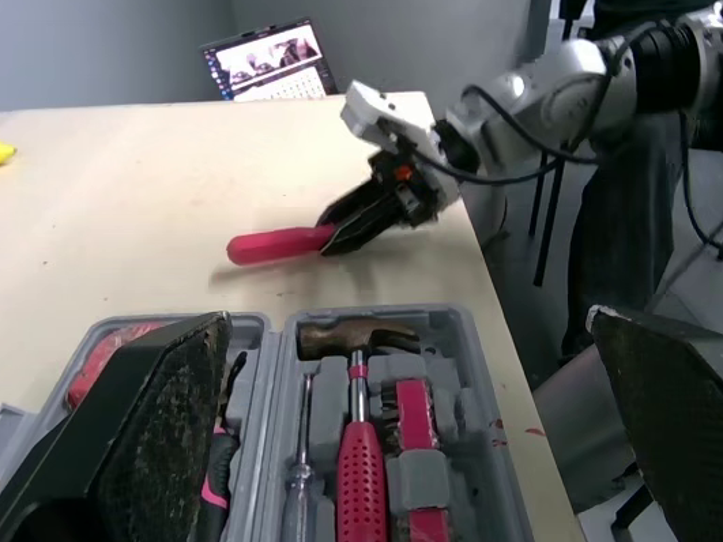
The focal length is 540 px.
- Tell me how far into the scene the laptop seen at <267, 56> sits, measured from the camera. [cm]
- 107.8 centimetres
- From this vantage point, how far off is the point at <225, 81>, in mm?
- 1025 millimetres
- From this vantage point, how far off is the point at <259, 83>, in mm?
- 1066 millimetres
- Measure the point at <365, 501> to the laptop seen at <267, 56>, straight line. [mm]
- 1013 millimetres
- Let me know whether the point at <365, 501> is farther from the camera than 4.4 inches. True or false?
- true
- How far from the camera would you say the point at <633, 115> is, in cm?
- 36.6 centimetres
